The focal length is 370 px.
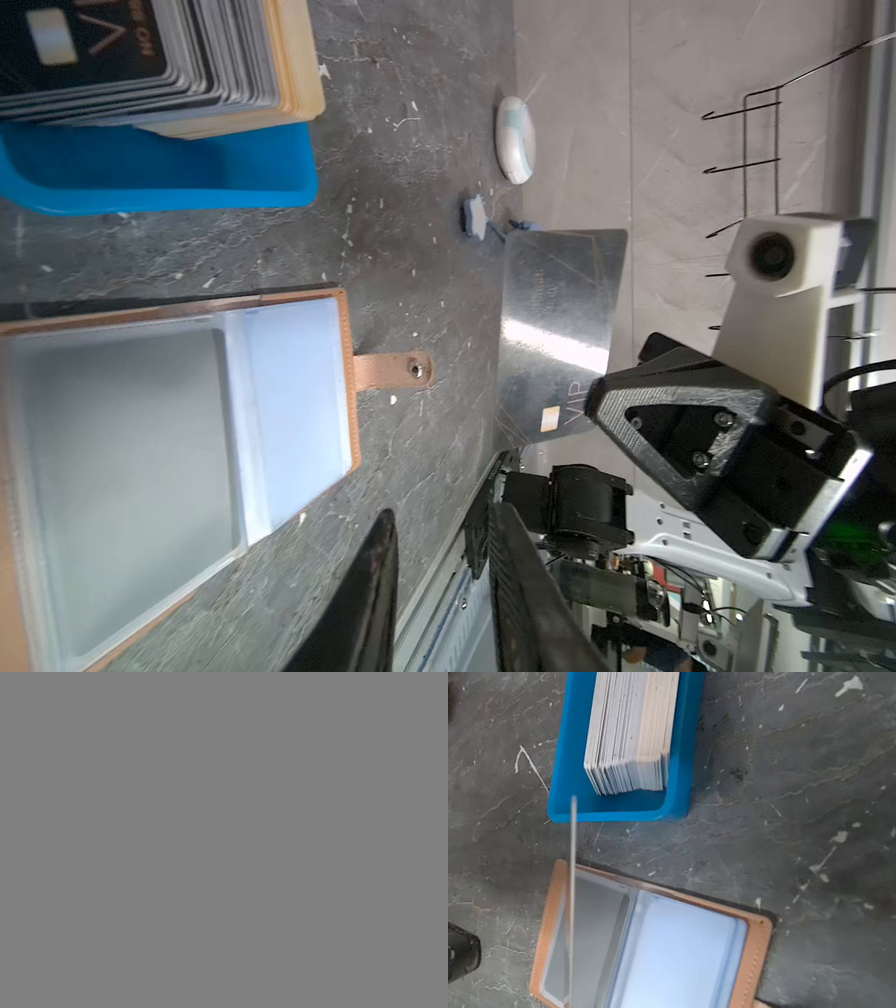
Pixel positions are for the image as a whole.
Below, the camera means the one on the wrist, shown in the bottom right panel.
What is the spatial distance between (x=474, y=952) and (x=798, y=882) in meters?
0.17

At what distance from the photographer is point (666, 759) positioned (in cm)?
21.2

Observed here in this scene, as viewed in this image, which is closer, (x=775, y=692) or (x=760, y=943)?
(x=760, y=943)

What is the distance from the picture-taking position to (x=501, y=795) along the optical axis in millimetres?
342

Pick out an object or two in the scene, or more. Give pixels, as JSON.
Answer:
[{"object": "blue tray", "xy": [616, 810]}]

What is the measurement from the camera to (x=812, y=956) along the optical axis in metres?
0.21

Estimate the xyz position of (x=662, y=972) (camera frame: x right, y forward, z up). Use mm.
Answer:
(-8, 226, -76)

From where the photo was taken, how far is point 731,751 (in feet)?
0.81

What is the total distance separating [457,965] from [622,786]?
15.1cm

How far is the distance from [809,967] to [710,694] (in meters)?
0.16

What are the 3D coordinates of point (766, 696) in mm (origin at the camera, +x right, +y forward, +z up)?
(50, 246, 77)

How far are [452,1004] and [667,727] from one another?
0.32 metres

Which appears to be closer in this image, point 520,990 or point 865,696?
point 865,696

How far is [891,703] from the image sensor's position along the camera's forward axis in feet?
0.72

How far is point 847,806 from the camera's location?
21.6 cm

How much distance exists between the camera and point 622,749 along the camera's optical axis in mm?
221

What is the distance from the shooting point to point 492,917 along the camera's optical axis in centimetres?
31.5

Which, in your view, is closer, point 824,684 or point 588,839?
point 824,684
